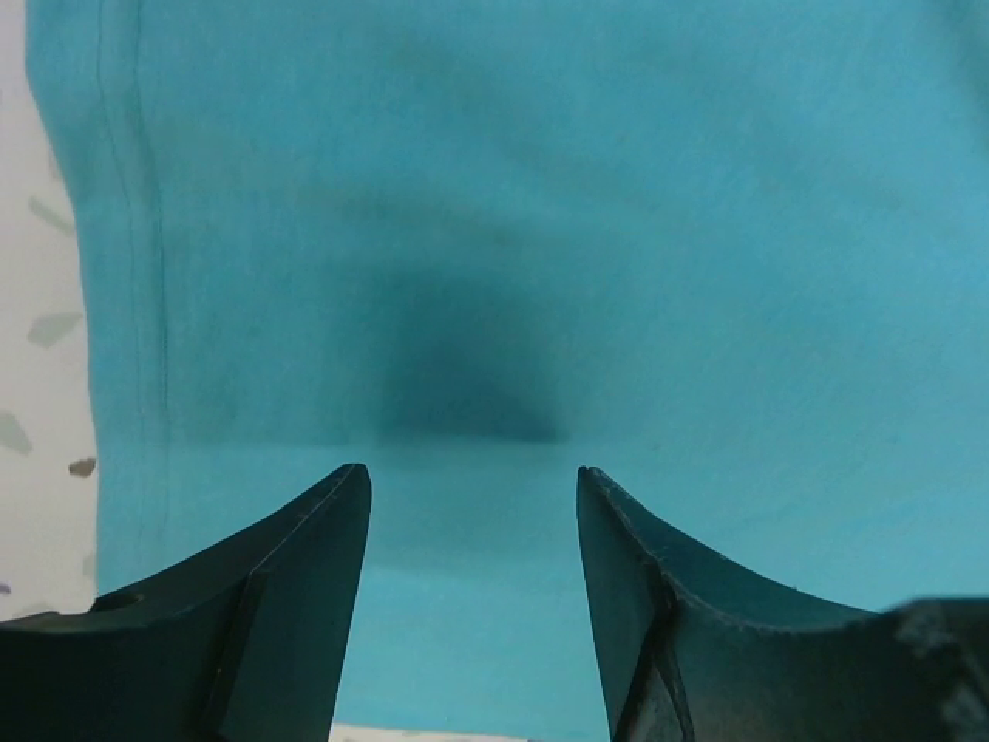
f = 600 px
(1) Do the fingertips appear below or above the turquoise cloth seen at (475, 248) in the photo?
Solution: Below
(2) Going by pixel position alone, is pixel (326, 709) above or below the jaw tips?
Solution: Below
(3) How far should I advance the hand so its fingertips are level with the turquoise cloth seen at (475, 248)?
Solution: 3.4 cm
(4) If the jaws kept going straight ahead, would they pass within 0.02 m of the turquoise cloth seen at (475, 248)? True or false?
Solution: False
